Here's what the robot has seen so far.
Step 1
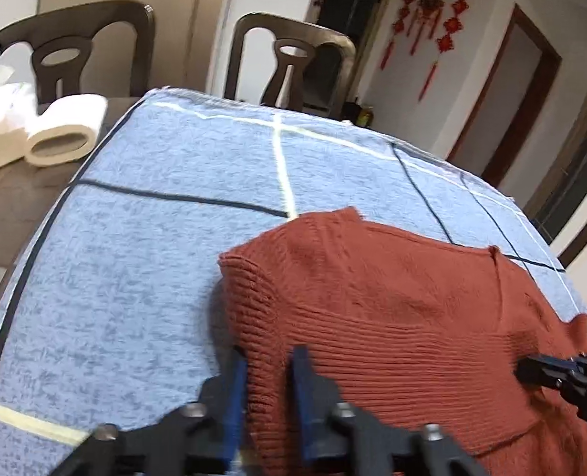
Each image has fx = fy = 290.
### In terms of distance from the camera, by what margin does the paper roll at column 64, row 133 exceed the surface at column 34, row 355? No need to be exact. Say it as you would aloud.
eleven centimetres

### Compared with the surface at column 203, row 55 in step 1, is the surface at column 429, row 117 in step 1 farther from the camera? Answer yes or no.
yes

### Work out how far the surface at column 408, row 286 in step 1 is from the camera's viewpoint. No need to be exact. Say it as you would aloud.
eighteen centimetres

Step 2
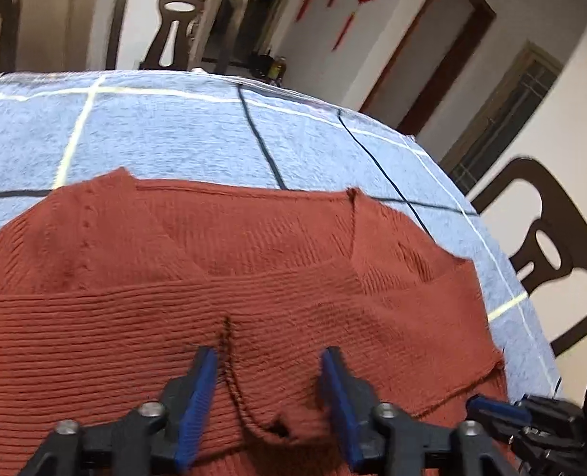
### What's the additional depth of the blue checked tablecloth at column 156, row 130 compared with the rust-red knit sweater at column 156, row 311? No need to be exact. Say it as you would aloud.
ten centimetres

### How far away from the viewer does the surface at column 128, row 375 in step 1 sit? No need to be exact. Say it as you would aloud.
ten centimetres

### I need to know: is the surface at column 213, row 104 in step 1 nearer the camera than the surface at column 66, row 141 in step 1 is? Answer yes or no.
no

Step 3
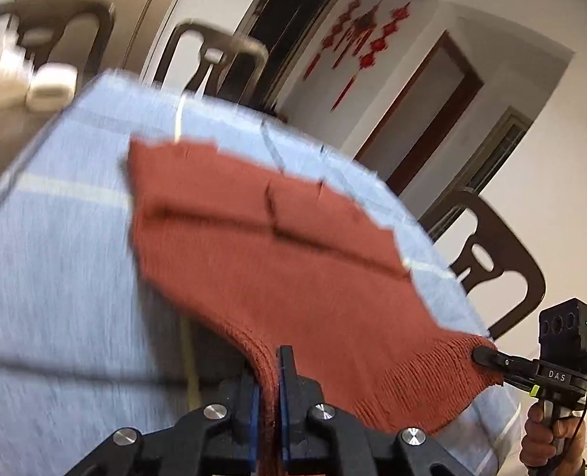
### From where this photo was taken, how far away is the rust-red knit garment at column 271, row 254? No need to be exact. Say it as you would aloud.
twenty-six centimetres

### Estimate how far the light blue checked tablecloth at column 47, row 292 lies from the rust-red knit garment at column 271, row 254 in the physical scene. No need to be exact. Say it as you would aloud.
eighteen centimetres

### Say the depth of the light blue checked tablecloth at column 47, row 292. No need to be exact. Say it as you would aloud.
twelve centimetres

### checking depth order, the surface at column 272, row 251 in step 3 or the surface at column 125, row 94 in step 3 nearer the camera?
the surface at column 272, row 251 in step 3

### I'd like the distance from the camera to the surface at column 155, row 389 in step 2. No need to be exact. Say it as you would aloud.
ten centimetres

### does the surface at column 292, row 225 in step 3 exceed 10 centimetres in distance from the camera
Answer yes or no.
yes

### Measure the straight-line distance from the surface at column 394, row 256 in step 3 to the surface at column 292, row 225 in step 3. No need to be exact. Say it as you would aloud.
seventeen centimetres

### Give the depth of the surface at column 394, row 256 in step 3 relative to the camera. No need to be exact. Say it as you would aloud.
thirty-nine centimetres

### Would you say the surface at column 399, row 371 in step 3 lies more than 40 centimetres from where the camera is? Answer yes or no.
no

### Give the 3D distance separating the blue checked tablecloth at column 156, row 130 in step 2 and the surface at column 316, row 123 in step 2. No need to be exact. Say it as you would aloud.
twenty-one centimetres

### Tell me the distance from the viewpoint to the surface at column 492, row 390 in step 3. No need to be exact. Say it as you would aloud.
thirty-two centimetres

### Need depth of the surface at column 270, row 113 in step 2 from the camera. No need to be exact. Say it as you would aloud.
thirty-two centimetres

